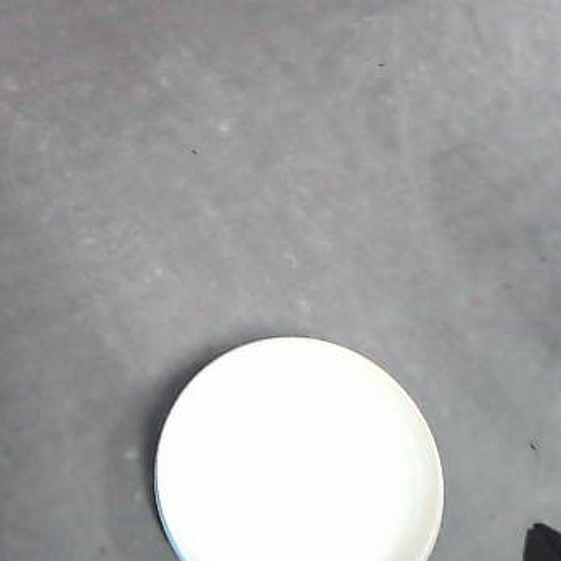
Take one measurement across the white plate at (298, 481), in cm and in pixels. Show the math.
Physical size ≈ 20.7 cm
Edge pixels: (155, 483), (442, 483)
Size in pixels = 442 - 155 = 287 px
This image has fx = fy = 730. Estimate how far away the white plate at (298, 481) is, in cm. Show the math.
Depth = focal length · physical size / size in pixels = 730 · 20.7 / 287 = 52.7 cm
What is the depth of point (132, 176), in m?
0.598
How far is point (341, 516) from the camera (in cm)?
51.7
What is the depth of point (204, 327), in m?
0.562
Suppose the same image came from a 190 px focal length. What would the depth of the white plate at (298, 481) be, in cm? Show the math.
Depth = focal length · physical size / size in pixels = 190 · 20.7 / 287 = 13.7 cm
